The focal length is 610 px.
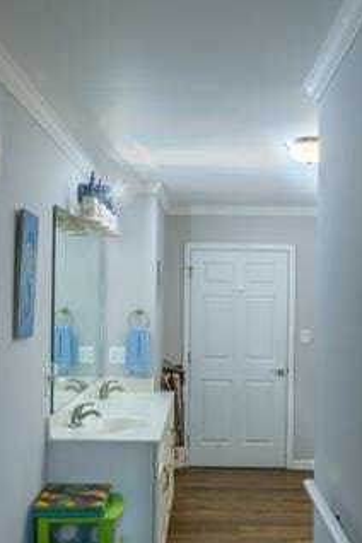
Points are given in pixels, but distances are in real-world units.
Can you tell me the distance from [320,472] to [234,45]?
59.5 inches

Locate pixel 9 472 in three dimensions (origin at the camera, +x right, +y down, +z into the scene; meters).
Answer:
(-0.66, 0.78, 2.35)

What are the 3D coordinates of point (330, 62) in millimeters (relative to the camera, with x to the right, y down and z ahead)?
(491, -681, 2009)

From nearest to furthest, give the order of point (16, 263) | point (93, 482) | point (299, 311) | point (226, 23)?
1. point (226, 23)
2. point (16, 263)
3. point (93, 482)
4. point (299, 311)

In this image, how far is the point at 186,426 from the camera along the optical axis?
5373 mm

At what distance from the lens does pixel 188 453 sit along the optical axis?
17.5ft

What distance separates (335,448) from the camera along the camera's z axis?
1936 mm

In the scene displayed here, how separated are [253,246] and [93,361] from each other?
207cm

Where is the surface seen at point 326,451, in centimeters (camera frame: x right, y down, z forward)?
(51, 63, 208)

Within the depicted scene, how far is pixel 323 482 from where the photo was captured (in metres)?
2.09

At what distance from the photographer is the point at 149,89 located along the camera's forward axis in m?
2.45

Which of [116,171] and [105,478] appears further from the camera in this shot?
[116,171]

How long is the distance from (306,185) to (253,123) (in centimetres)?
152

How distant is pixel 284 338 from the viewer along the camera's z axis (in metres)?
5.42

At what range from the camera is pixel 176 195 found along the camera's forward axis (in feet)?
16.3

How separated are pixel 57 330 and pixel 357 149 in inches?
83.5

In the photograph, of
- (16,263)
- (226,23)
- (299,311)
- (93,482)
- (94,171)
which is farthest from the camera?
(299,311)

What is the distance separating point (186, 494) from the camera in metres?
4.65

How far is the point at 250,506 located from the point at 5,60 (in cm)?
349

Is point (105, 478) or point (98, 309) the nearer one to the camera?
point (105, 478)

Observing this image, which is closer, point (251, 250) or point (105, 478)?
point (105, 478)

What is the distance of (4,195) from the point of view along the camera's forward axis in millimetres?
2291

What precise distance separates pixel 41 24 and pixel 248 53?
0.67 meters
